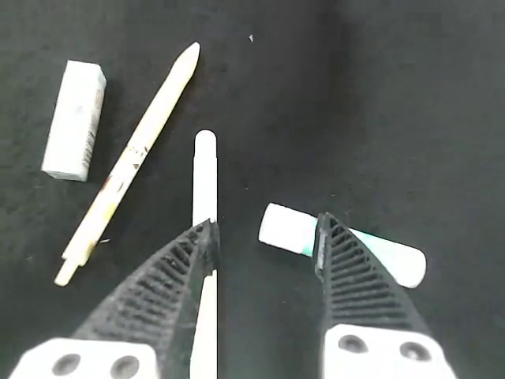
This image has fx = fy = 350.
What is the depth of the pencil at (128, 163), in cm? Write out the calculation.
Physical size ~ 1.1 cm
Endpoints: (119, 158), (138, 170)
Size in pixels = sqrt((138 - 119)**2 + (170 - 158)**2) = 22 px
Depth = focal length * physical size / size in pixels = 350 * 1.1 / 22 = 17.5 cm
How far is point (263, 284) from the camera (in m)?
0.185
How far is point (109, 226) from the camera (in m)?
0.185
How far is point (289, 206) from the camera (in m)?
0.199
